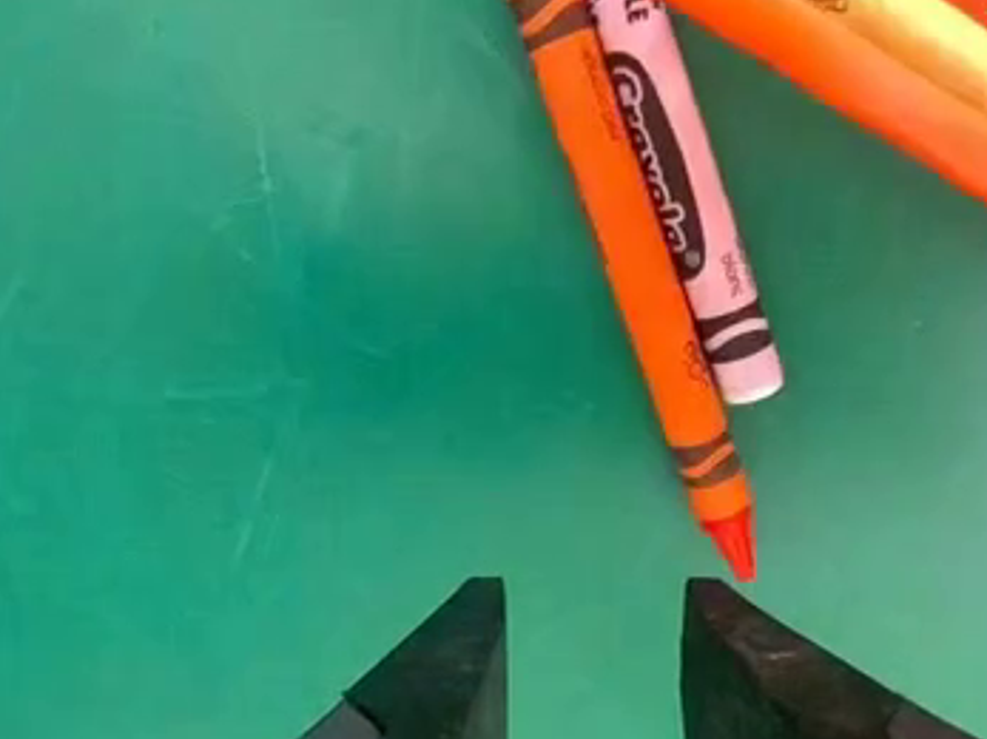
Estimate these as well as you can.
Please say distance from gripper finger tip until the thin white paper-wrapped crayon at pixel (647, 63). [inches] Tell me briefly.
It measures 2.7 inches.
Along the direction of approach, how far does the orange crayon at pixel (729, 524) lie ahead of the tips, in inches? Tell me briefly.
Something like 1.1 inches.
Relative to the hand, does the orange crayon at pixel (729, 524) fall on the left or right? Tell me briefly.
Right, judging by the image.
